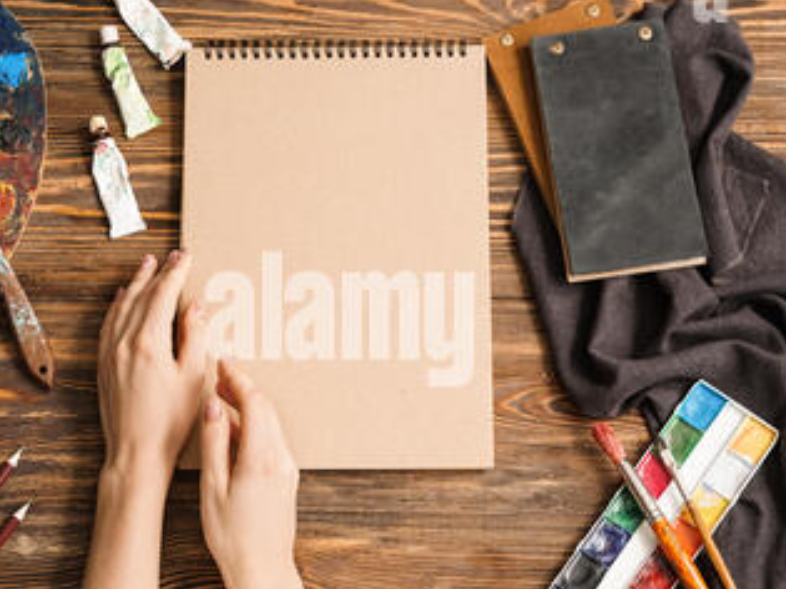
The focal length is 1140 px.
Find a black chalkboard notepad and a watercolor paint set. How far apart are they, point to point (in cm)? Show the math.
Black chalkboard notepad: at (617, 150), depth: about 78.7 cm
Watercolor paint set: at (630, 542), depth: about 76.1 cm
Offset across the image: about 26.6 cm
Depth offset = 78.7 - 76.1 = 2.6 cm
Straight-line distance = sqrt(offset across the image^2 + depth offset^2) = sqrt(26.6^2 + 2.6^2) = 26.7 cm
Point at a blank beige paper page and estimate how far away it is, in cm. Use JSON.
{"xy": [348, 248], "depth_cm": 79.1}
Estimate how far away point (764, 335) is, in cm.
77.9
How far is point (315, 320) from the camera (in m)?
0.788
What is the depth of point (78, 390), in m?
0.797
